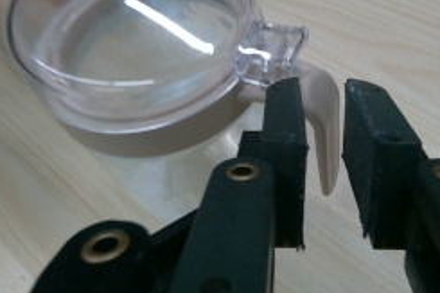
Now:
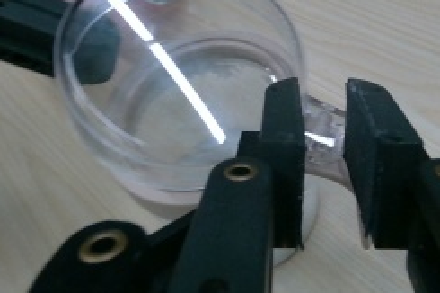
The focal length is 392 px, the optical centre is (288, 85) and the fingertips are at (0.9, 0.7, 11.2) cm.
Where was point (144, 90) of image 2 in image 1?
[87, 23]
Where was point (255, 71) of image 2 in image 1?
[211, 10]
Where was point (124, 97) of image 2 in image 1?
[61, 27]
